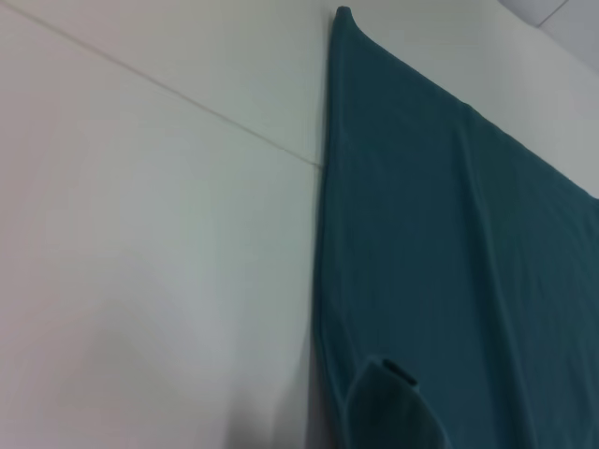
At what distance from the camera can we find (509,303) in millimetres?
455

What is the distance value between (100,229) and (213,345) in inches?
3.13

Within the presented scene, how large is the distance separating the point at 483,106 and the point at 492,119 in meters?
0.02

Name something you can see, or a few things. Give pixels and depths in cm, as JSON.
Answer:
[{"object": "tabletop", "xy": [168, 88], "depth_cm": 36.2}]

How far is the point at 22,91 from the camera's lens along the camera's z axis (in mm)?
297

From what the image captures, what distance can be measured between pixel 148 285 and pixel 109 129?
0.314 feet

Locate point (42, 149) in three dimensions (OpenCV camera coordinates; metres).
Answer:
(-0.125, -0.039, 0.286)

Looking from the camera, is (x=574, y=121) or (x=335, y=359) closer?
(x=335, y=359)

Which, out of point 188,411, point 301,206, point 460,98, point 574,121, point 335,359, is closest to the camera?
point 188,411

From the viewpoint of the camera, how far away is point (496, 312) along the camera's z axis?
0.42 meters

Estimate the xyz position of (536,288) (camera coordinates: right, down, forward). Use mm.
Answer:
(208, 52, 493)

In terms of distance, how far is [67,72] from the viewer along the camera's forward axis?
321 mm

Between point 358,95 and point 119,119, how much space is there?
233 mm

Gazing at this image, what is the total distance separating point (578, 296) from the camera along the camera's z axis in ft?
1.74

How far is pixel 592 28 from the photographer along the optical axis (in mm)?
955

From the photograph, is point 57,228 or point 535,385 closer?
point 57,228

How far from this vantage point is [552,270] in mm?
527

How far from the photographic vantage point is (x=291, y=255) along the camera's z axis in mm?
347
